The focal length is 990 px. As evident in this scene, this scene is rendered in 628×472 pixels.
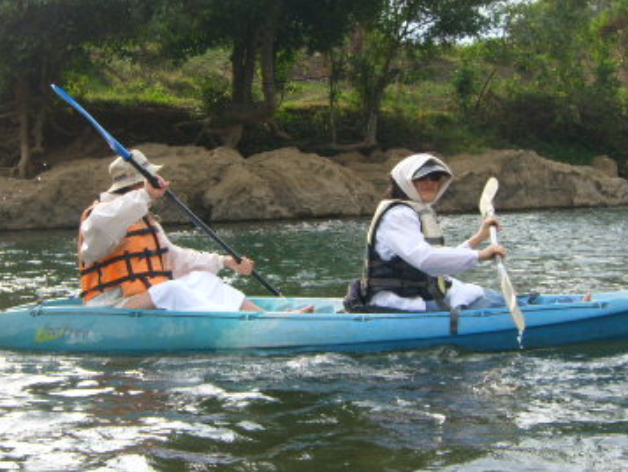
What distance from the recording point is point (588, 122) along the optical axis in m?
23.8

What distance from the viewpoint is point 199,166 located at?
16.3 meters

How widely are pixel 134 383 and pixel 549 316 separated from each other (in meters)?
2.48

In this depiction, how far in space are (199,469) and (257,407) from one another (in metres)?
0.98

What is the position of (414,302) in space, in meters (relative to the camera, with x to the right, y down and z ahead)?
(0.61, 0.40, 6.03)

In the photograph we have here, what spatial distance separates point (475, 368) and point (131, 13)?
42.0ft

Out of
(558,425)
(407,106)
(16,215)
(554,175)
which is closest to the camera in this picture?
(558,425)

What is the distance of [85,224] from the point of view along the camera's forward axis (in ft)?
20.1

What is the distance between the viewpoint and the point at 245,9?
18.4 meters

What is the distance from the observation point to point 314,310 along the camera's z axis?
261 inches

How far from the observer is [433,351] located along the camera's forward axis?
599cm

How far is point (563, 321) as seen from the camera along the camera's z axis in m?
5.95

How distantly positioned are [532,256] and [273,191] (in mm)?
6098

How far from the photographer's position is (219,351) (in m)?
6.29

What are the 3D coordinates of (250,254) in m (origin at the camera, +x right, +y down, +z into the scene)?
(-0.75, 0.22, 11.81)

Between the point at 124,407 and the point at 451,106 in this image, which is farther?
the point at 451,106

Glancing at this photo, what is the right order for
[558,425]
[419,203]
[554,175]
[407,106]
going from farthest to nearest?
[407,106] → [554,175] → [419,203] → [558,425]

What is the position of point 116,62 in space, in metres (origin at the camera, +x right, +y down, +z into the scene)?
(-4.87, -4.29, 24.53)

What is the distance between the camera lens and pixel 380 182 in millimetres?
17981

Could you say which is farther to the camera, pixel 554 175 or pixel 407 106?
pixel 407 106

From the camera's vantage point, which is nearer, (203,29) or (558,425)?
(558,425)

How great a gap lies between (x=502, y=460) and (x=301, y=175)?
12.8m

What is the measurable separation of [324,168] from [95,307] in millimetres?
10847
